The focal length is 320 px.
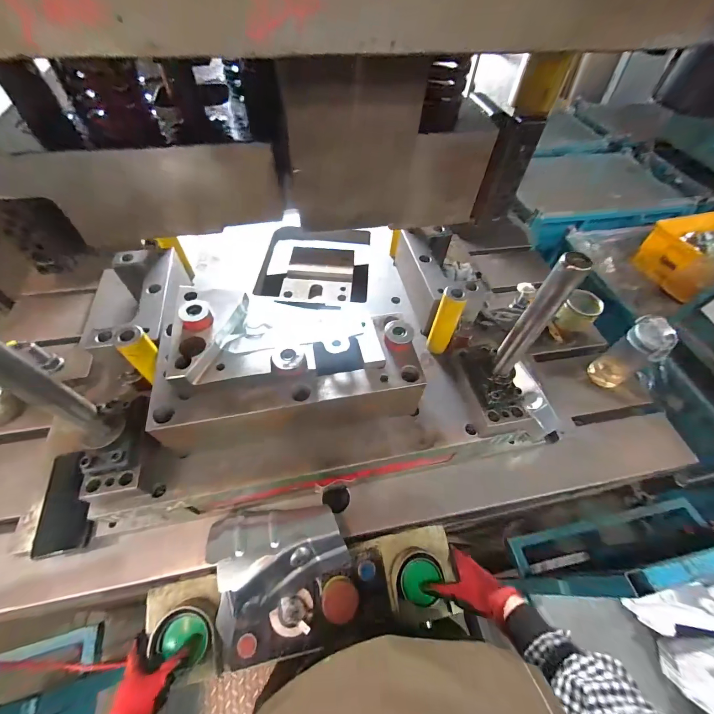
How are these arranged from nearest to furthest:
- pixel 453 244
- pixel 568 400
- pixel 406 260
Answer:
pixel 406 260
pixel 568 400
pixel 453 244

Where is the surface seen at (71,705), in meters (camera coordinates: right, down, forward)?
(-0.632, 0.773, 0.716)

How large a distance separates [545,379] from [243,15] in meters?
0.837

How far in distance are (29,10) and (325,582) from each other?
2.152ft

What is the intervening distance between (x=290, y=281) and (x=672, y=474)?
935mm

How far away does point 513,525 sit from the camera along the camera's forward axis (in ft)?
4.697

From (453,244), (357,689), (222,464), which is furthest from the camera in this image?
(453,244)

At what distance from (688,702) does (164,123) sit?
1.431 metres

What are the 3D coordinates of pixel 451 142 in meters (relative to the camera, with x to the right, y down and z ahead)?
(0.070, -0.159, 0.240)

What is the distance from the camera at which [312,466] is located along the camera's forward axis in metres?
0.510

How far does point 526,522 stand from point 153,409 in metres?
1.530

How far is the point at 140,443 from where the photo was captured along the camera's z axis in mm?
465

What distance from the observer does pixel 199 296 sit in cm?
48.1

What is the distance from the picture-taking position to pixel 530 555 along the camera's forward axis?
4.359ft

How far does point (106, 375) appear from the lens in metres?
0.682

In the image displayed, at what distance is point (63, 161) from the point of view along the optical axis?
205mm

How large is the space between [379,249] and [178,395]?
1.821 ft

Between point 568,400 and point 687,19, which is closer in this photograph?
point 687,19

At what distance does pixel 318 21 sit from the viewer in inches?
4.51

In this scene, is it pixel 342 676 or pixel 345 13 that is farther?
pixel 342 676

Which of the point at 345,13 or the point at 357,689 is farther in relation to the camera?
the point at 357,689

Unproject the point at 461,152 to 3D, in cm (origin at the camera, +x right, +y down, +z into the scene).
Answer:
(7.9, -15.6, 24.5)

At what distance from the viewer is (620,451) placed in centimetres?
71.6
